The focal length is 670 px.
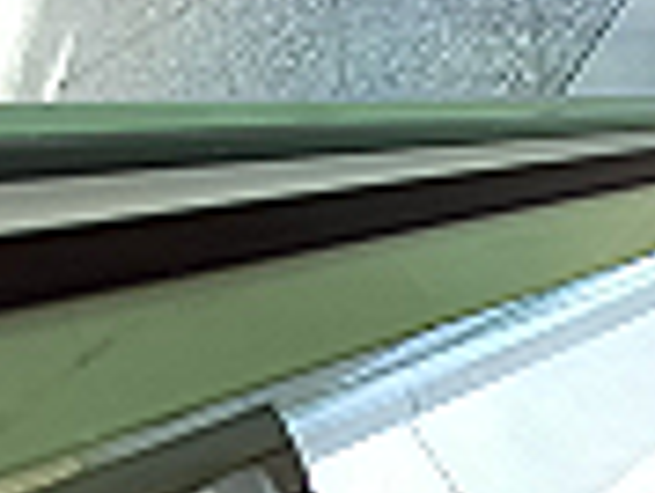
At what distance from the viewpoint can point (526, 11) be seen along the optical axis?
3.397ft

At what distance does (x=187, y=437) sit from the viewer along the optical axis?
16.7 cm

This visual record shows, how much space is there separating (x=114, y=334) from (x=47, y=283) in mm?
19

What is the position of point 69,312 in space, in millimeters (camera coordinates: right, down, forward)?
(-52, 13, 141)

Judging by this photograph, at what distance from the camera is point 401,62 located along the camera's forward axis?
1206mm

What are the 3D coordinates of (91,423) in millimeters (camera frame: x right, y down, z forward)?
(-53, 40, 156)

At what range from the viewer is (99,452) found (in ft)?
0.524

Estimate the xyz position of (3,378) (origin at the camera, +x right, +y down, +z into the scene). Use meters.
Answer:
(-0.064, 0.026, 0.139)

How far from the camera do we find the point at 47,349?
142 mm

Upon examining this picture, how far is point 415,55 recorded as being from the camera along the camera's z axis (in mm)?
1183

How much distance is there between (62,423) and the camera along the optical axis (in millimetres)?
152

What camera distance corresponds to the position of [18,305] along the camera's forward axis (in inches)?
5.29

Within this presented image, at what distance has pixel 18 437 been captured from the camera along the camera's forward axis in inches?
5.79
